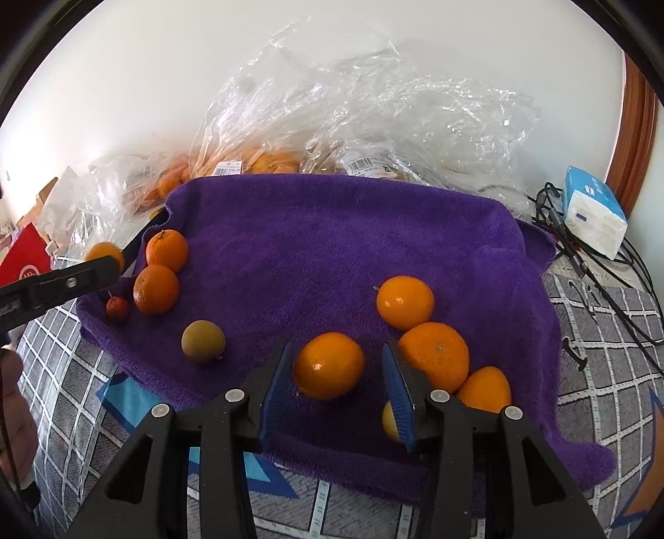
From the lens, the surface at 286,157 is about 283 mm away.
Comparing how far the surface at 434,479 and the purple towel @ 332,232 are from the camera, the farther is the purple towel @ 332,232.
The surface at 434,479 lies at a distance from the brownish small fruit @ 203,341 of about 132 mm.
